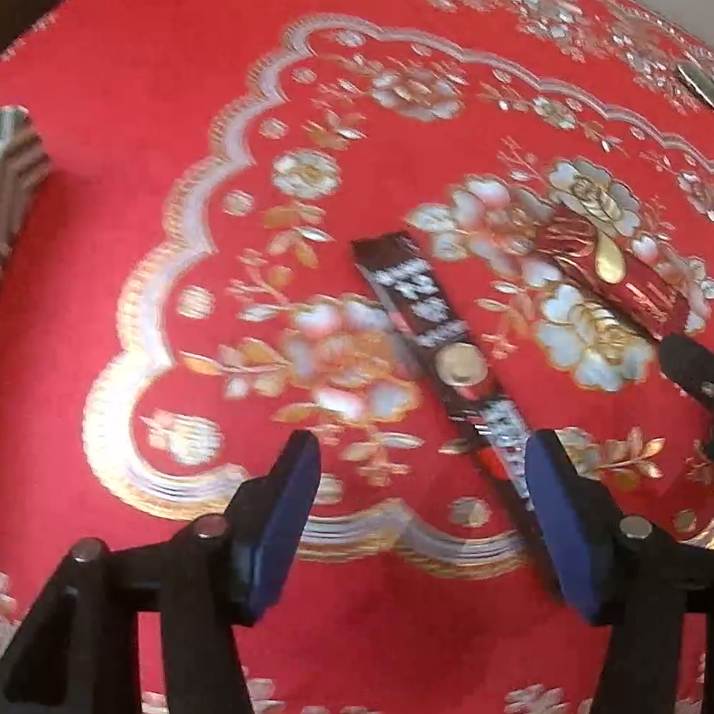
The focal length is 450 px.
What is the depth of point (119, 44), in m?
0.18
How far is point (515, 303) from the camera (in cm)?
17.4
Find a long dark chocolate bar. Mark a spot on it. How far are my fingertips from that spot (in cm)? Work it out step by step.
Where the fingertips would meet: pixel (419, 439), depth ≈ 13.1 cm
Long dark chocolate bar: pixel (493, 428), depth ≈ 14.2 cm
Ahead = object depth - fingertip depth = 14.2 - 13.1 = 1.1 cm
Right of the fingertips ≈ 2.4 cm
Down from the fingertips ≈ -0.1 cm
Total distance = √(ahead² + right² + down²) = √(1.1² + 2.4² + (-0.1)²) = 2.6 cm
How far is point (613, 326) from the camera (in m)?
0.18
